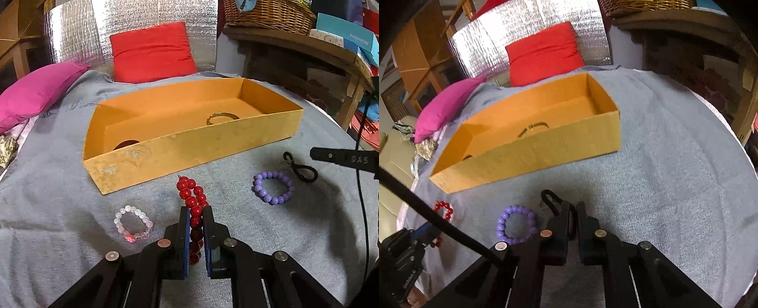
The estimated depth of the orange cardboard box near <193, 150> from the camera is 21.1 cm.
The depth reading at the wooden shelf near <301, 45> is 39.8 cm.
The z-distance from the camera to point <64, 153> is 27.5 cm.
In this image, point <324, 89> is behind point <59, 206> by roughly 39.7 cm.
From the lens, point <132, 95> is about 32.1 cm away.
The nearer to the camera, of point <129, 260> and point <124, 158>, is point <129, 260>.
